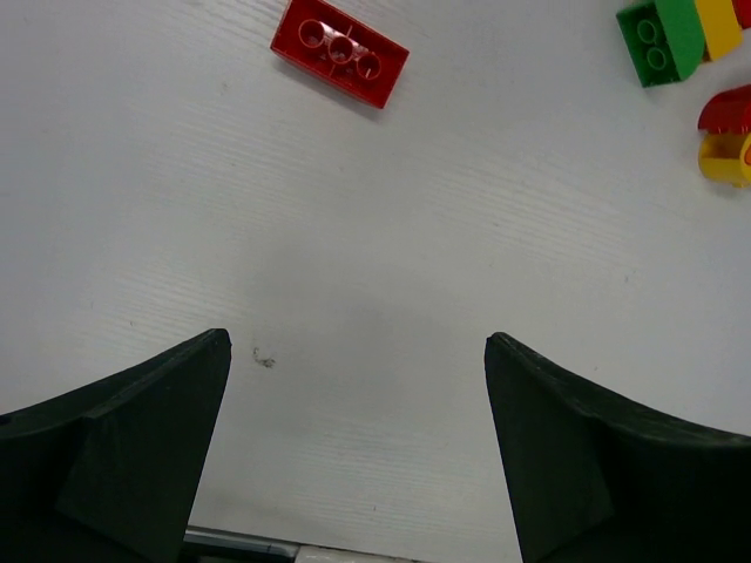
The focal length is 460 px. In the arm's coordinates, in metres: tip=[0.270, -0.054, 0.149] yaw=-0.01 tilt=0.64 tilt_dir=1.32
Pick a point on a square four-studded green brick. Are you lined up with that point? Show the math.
Square four-studded green brick: pixel (663, 34)
Where the gripper would land if lowered vertically: (322, 259)
Error right in the picture ≈ 0.186 m
Error up in the picture ≈ 0.126 m
Picture right, in the arm's axes = (cos(yaw), sin(yaw)) = (cos(-0.01), sin(-0.01)) = (1.000, -0.010)
Picture up, in the arm's axes = (-sin(yaw), cos(yaw)) = (0.010, 1.000)
Move = error right * picture right + error up * picture up = 0.186 * (1.000, -0.010) + 0.126 * (0.010, 1.000) = (0.187, 0.124) m
Goal = tip + move = (0.270, -0.054) + (0.187, 0.124) = (0.457, 0.070) m
Distance to move = sqrt(0.187^2 + 0.124^2) = 0.224 m
Lined up (within 0.02 m)? 0.224 >= 0.02, so no
